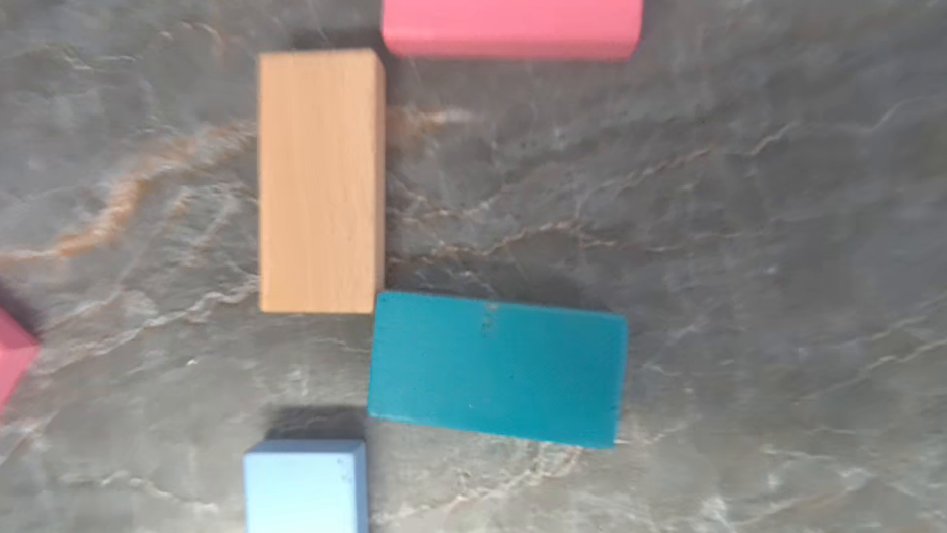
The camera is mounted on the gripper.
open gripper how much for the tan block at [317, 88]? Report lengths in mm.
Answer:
Approx. 31 mm
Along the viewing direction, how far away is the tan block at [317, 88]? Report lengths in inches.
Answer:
Approx. 6.6 in
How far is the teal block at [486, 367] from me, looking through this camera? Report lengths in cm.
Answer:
Approx. 16.3 cm
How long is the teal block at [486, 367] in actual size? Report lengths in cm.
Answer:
Approx. 5.9 cm
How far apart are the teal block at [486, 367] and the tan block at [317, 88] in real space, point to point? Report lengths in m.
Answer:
Approx. 0.075 m
